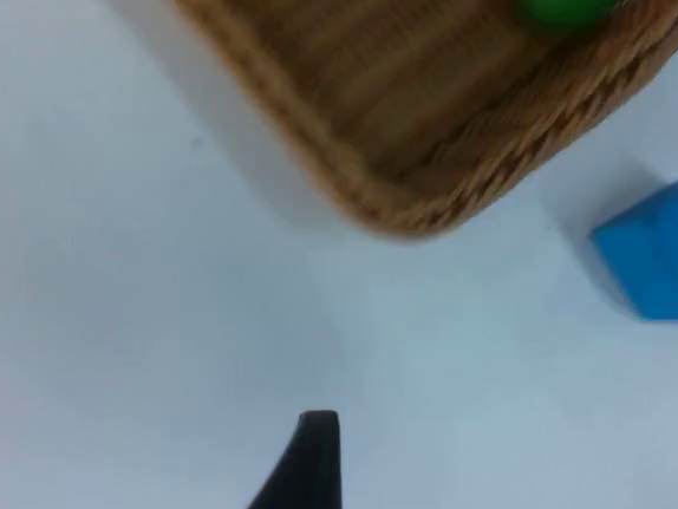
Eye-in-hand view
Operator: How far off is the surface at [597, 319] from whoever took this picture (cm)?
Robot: 33.3
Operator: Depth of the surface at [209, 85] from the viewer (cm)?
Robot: 33.3
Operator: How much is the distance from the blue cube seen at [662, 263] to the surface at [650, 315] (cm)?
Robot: 3.5
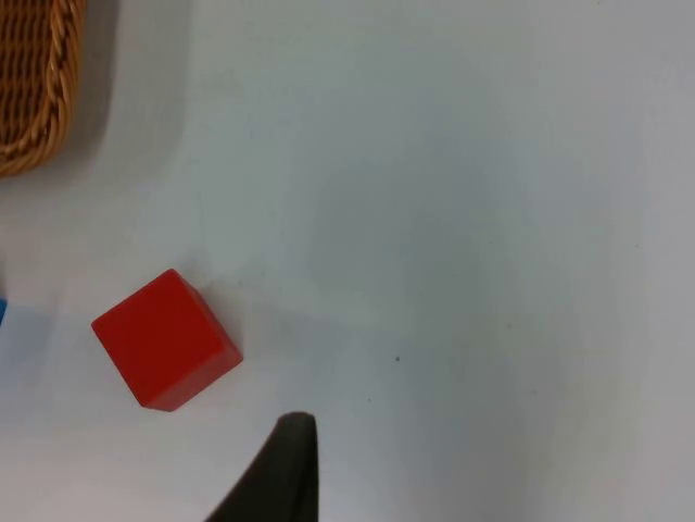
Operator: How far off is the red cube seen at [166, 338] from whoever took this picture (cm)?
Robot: 32.0
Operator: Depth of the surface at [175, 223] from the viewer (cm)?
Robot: 38.9
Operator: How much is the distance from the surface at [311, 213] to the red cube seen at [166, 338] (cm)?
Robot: 11.7
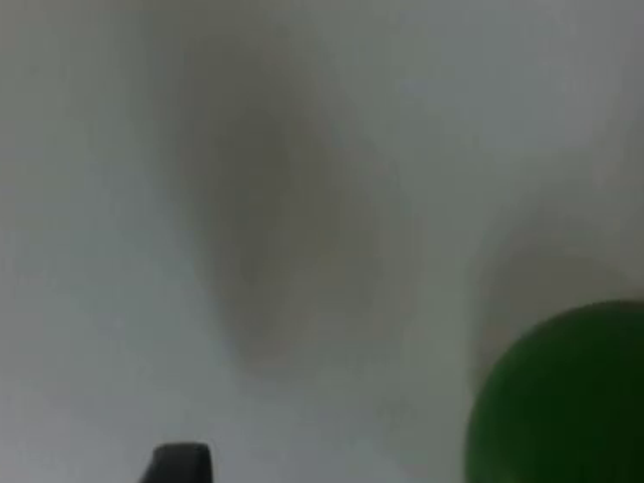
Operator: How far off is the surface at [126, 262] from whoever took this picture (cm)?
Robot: 14.6
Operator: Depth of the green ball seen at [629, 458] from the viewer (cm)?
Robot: 12.0
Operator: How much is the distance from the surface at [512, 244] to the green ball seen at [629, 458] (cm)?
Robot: 3.9
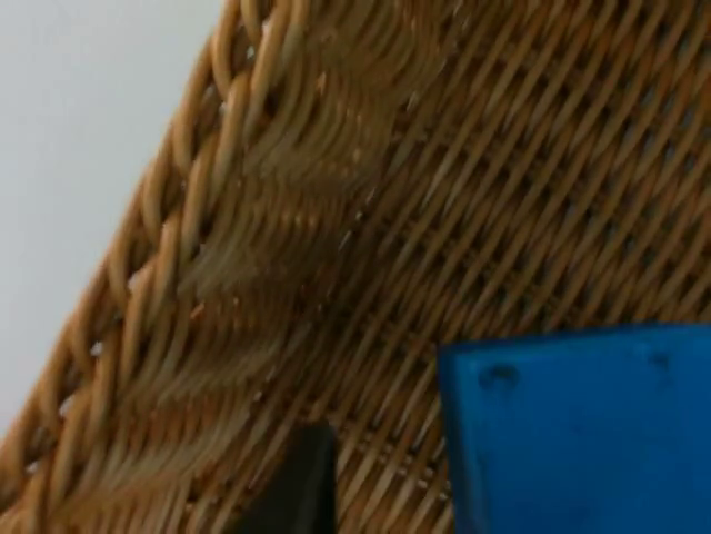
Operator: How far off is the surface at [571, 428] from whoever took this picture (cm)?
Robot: 10.9
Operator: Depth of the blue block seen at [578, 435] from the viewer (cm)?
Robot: 10.9
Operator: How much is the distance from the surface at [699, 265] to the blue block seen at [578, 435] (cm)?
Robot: 8.0
